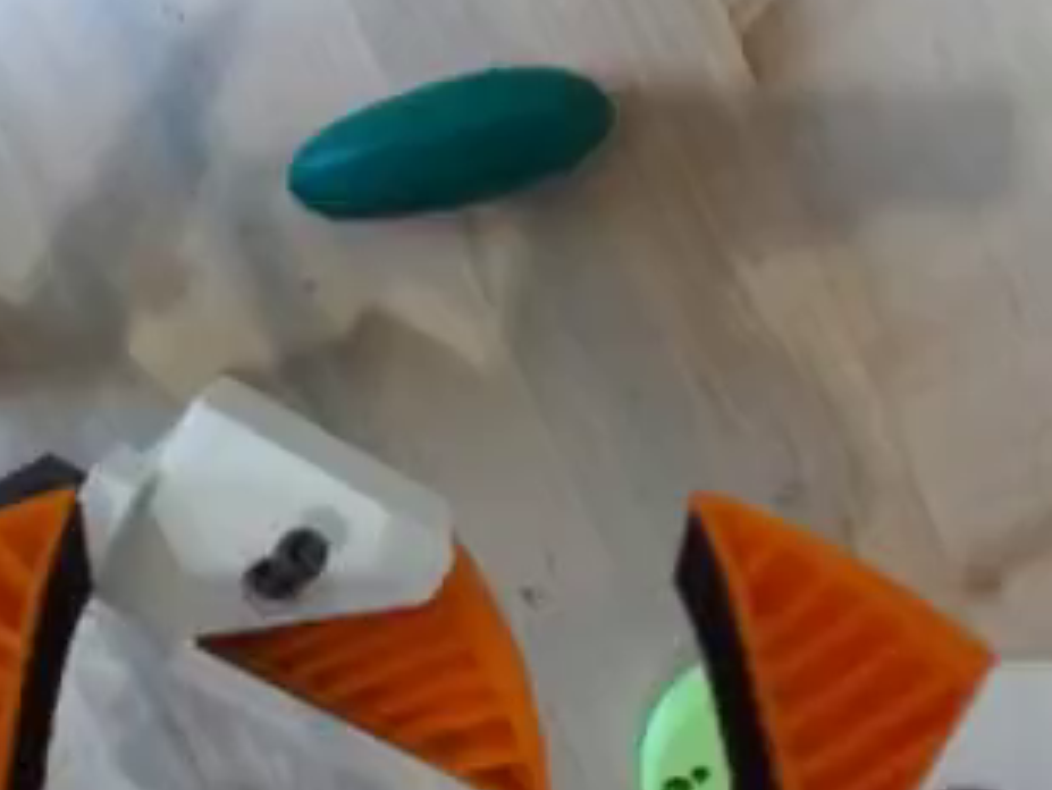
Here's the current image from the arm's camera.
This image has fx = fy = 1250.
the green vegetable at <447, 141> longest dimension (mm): 90
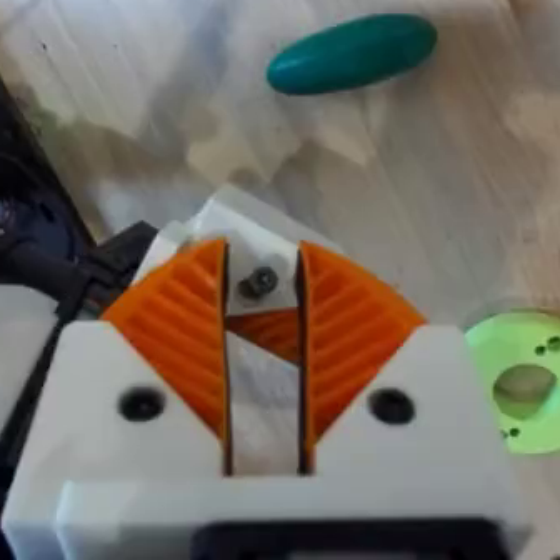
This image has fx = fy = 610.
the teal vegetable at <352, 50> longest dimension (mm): 89
